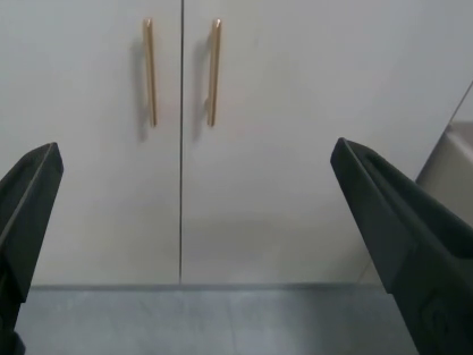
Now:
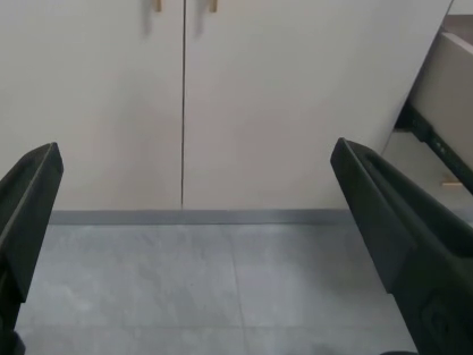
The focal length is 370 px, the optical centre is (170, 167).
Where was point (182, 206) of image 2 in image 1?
[180, 280]
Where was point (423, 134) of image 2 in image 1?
hidden
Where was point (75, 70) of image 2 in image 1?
[69, 170]
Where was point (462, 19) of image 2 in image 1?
[469, 123]
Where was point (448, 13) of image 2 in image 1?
[455, 118]
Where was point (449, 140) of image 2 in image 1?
hidden
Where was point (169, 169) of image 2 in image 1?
[167, 250]
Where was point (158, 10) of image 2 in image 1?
[154, 124]
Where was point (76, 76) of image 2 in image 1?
[70, 175]
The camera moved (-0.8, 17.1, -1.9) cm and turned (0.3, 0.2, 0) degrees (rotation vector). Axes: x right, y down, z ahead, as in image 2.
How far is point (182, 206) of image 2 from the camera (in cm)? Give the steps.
Match in image 1: (180, 280)
Lens distortion: small
With the camera's turn undone = (180, 280) rotated by (-0.3, -0.2, 0) degrees = (179, 282)
Shift in y = 282 − 206 = 76 px
Pixels from centre = 282 − 167 = 115 px
Depth = (focal length × move down − pixels from centre × move ahead) ÷ shift = (370 × 17.1 − 115 × (-1.9)) ÷ 76 = (6327 − (-218.5)) ÷ 76 = 6545.5 ÷ 76 = 86.1 cm
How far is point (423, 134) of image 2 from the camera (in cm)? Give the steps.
Match in image 1: hidden, so can't triangulate
Depth ≈ 64.4 cm
